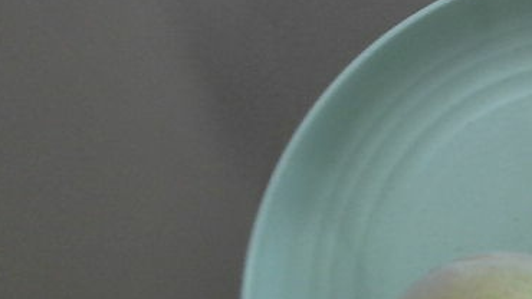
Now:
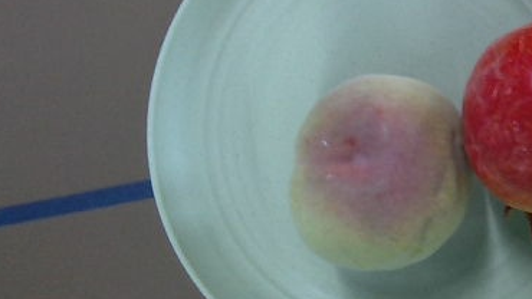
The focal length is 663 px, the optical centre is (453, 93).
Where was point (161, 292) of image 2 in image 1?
out of view
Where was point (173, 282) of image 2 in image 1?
out of view
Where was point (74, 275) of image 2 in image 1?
out of view
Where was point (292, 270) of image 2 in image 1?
out of view
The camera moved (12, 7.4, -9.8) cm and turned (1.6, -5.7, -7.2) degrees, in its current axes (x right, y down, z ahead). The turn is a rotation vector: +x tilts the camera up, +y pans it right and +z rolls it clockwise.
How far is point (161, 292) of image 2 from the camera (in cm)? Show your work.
Match in image 1: out of view, so can't triangulate
Depth by eye ≈ 33.9 cm
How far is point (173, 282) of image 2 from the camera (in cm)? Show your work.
Match in image 1: out of view, so can't triangulate
Depth by eye ≈ 33.9 cm
